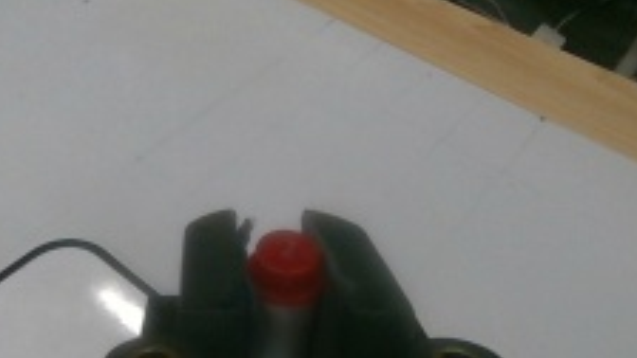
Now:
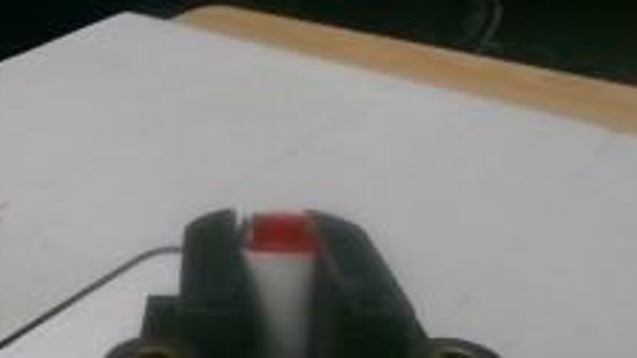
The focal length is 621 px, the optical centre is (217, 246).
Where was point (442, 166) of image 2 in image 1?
[369, 146]
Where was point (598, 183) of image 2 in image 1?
[519, 184]
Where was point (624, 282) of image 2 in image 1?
[531, 312]
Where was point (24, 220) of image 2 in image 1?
out of view
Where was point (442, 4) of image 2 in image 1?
out of view
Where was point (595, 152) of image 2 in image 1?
[520, 142]
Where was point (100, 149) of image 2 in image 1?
out of view
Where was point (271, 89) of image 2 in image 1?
[190, 15]
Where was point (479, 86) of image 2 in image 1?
[411, 29]
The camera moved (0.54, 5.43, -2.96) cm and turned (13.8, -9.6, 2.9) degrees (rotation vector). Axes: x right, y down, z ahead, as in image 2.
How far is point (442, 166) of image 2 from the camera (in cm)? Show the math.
Match in image 1: (369, 146)
Lens distortion: small
Corrected for the turn = (369, 146) rotated by (-13.8, 9.6, -2.9) degrees = (481, 285)
Shift in y = 285 - 166 = 119 px
Pixels from centre = 285 - 246 = 39 px
Depth = (focal length * move down - pixels from centre * move ahead) / shift = (621 * 5.43 - 39 * (-2.96)) / 119 = (3372.03 - (-115.44)) / 119 = 3487.47 / 119 = 29.3 cm
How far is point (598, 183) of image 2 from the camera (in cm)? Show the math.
Match in image 1: (519, 184)
Lens distortion: small
Corrected for the turn = (519, 184) rotated by (-13.8, 9.6, -2.9) degrees = (661, 316)
Shift in y = 316 - 183 = 133 px
Pixels from centre = 316 - 246 = 70 px
Depth = (focal length * move down - pixels from centre * move ahead) / shift = (621 * 5.43 - 70 * (-2.96)) / 133 = (3372.03 - (-207.2)) / 133 = 3579.23 / 133 = 26.9 cm
